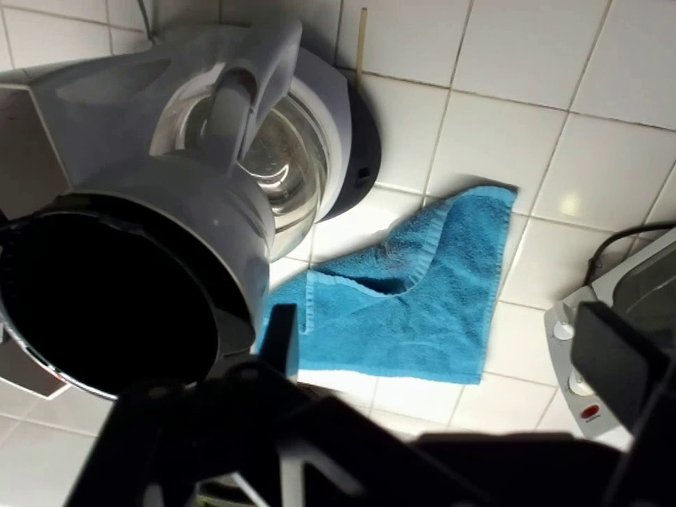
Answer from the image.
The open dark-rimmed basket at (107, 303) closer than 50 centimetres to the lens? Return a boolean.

True

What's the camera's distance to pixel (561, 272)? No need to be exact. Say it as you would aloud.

Fifty-seven centimetres.

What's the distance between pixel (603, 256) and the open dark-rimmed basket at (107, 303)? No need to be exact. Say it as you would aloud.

Forty-nine centimetres.

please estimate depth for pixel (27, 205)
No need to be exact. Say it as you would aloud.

Thirty-eight centimetres.

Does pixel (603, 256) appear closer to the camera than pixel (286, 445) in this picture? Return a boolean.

False

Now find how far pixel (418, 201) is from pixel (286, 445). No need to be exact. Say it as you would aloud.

Forty-seven centimetres.

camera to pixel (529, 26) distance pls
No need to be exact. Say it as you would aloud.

Forty-five centimetres.

